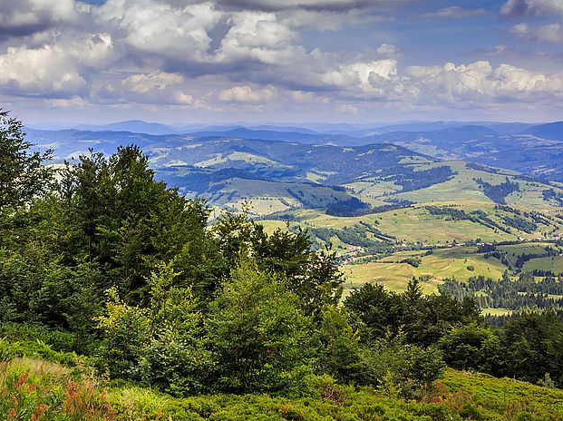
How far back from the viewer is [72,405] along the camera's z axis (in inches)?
460

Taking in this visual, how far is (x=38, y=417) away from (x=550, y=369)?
77427 mm

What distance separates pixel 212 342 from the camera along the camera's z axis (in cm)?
2022

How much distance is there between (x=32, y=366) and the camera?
49.4 ft

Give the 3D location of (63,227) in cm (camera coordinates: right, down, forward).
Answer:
(-1894, 149, 3678)

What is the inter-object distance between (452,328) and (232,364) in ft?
203

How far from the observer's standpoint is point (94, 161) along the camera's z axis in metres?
39.5

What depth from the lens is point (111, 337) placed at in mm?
21106

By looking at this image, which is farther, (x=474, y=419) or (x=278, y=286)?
(x=278, y=286)

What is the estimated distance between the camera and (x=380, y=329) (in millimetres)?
79433

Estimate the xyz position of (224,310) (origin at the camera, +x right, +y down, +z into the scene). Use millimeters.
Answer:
(-2774, 4757, 21147)

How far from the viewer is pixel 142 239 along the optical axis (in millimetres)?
36125

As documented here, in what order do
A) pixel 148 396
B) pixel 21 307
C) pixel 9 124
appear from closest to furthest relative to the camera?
1. pixel 148 396
2. pixel 9 124
3. pixel 21 307

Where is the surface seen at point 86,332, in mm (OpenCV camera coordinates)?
(-12644, 7901, 27941)

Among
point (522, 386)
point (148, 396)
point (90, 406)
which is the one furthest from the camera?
point (522, 386)

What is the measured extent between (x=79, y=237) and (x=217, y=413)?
28218mm

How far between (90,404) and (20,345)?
10012 millimetres

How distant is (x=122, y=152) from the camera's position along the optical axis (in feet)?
153

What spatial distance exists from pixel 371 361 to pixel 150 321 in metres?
16.5

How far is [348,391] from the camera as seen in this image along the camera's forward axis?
24635 mm

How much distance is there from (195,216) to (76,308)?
1959 cm

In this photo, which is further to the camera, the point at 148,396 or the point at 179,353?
the point at 179,353

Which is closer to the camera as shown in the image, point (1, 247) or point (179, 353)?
point (179, 353)
